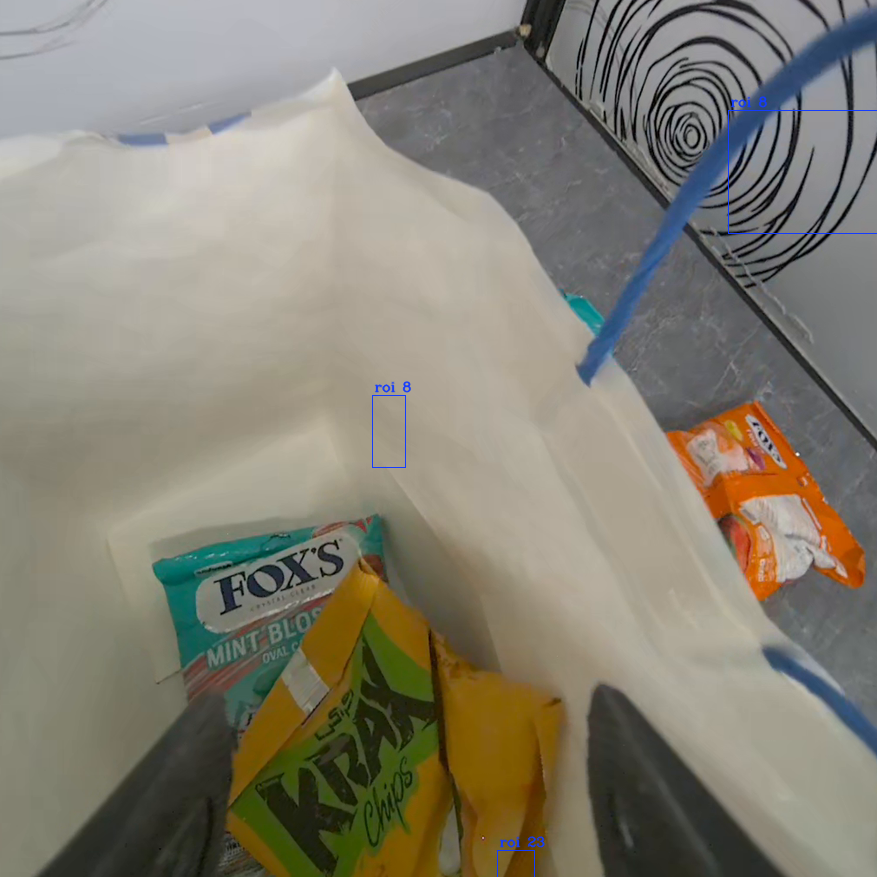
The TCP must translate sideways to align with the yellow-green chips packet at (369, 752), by 1.9 cm left.
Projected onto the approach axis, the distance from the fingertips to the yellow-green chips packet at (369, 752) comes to 11.7 cm.
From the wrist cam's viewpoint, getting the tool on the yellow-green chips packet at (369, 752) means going down.
